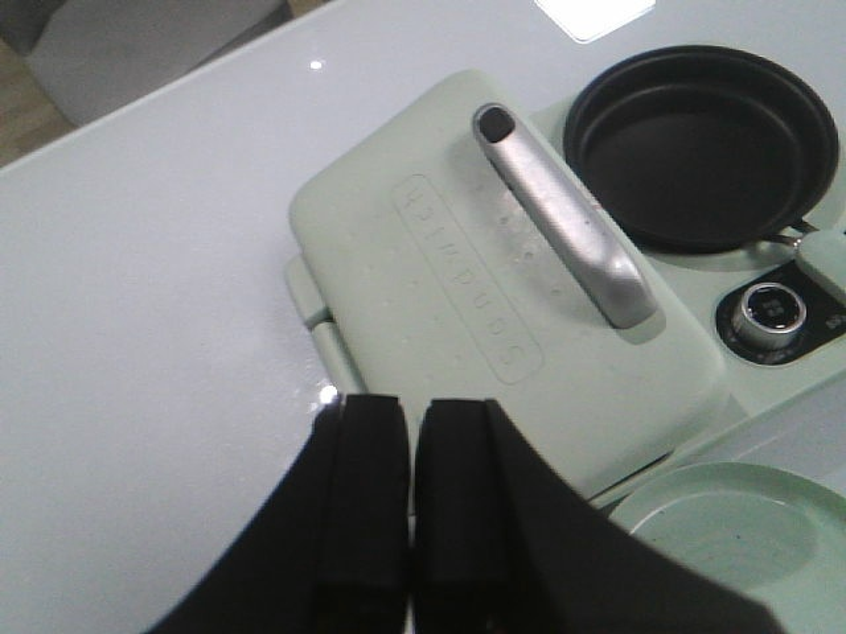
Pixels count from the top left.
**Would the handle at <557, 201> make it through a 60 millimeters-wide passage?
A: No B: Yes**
B

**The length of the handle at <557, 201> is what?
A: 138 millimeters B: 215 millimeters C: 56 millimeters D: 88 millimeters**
A

